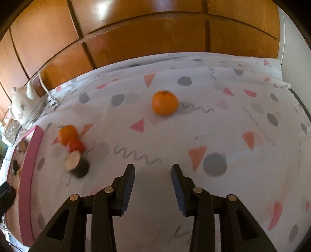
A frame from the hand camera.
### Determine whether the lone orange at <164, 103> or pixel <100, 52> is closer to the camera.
lone orange at <164, 103>

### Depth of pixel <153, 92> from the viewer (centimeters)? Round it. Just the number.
22

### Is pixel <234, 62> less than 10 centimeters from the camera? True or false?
False.

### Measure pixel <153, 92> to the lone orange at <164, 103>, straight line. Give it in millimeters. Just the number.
66

